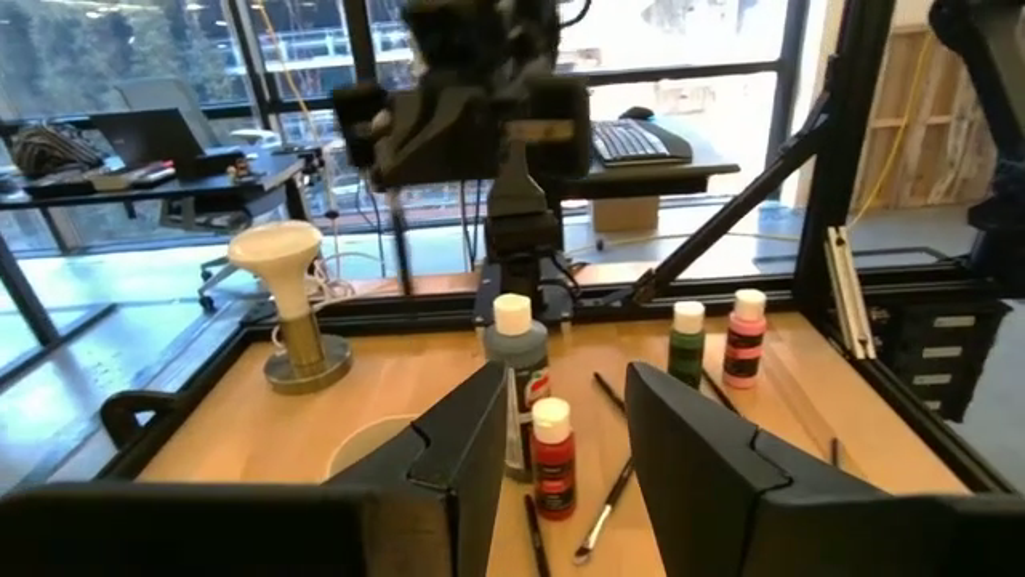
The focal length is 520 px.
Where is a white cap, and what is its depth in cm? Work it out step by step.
Pixel: (550, 411)
Edges: (551, 398), (551, 443)
Apparent size = 443 - 398 = 45 px
Actual size ~ 3.1 cm
Depth = focal length * actual size / apparent size = 520 * 3.1 / 45 = 35.8 cm
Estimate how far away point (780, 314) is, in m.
0.651
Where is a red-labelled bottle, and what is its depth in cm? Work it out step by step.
Pixel: (553, 447)
Edges: (534, 459), (574, 458)
Apparent size = sqrt((574 - 534)**2 + (459 - 458)**2) = 40 px
Actual size ~ 2.9 cm
Depth = focal length * actual size / apparent size = 520 * 2.9 / 40 = 37.7 cm
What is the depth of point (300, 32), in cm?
298.7
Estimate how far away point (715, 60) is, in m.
3.237
